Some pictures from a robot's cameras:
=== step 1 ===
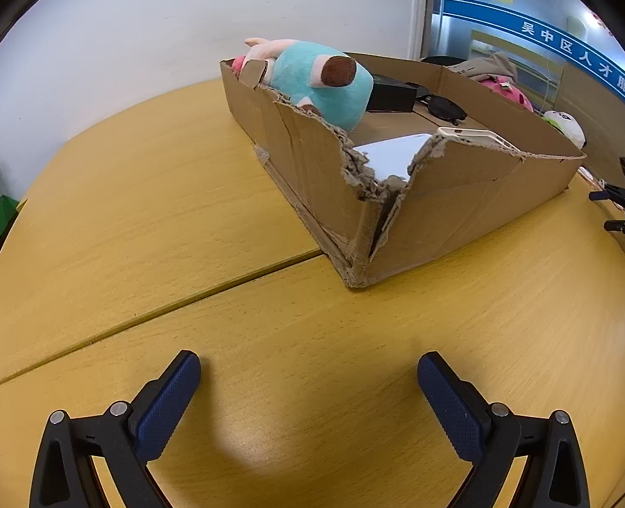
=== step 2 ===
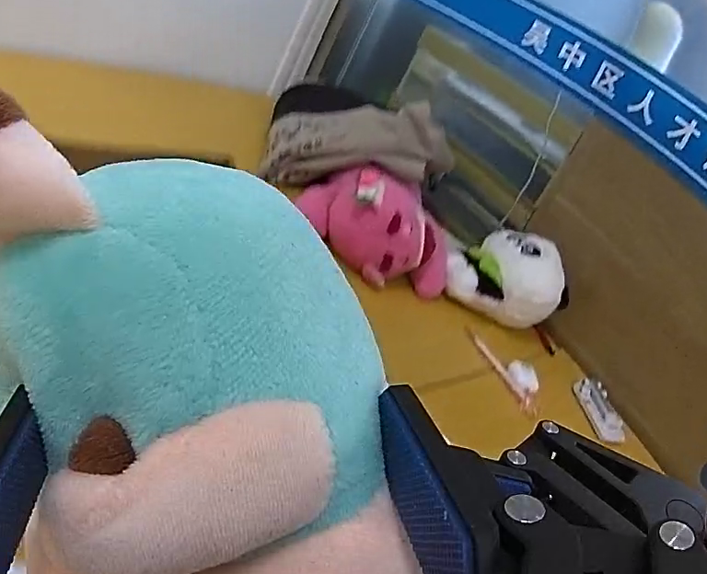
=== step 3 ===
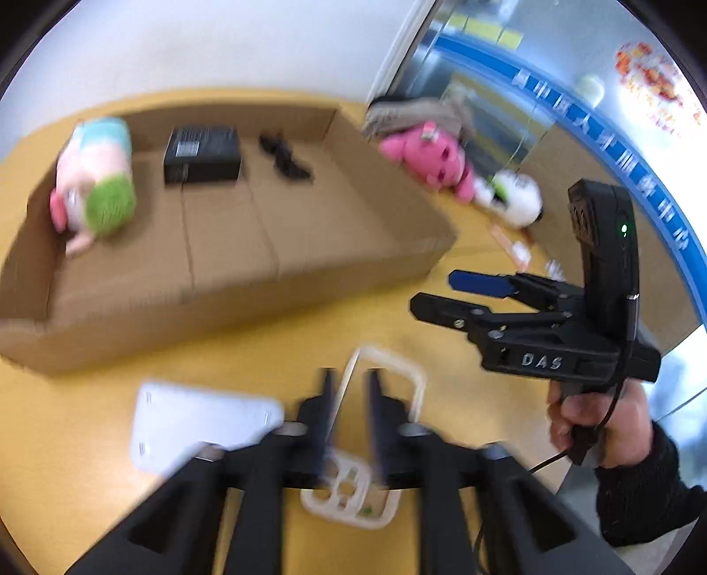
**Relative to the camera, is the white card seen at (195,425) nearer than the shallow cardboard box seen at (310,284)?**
yes

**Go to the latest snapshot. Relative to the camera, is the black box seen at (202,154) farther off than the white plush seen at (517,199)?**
no

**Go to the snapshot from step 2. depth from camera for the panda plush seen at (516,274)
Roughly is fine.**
793 millimeters

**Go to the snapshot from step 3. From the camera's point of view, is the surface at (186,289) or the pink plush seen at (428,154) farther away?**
the pink plush seen at (428,154)

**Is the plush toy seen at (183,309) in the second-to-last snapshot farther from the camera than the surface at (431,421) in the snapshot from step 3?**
no

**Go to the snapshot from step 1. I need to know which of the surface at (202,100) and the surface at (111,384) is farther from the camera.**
the surface at (202,100)

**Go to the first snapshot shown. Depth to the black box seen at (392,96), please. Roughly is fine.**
299 millimeters

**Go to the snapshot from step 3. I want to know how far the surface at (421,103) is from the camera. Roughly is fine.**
521 millimeters

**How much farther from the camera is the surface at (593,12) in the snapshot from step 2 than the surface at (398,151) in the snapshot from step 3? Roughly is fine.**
322 millimeters

